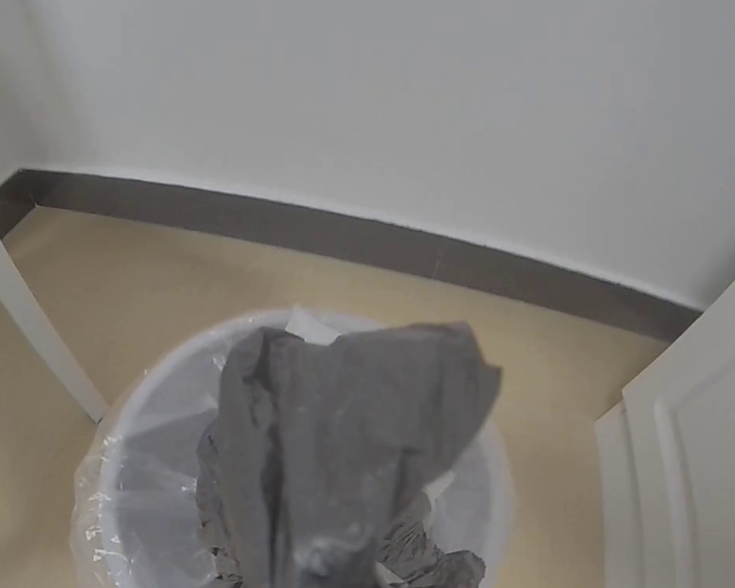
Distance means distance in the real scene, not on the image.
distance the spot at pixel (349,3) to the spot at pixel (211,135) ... 26.7 centimetres
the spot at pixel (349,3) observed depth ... 40.6 centimetres
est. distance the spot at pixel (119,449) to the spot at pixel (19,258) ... 63.5 centimetres
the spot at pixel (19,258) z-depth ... 57.2 centimetres
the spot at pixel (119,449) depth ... 19.0 centimetres
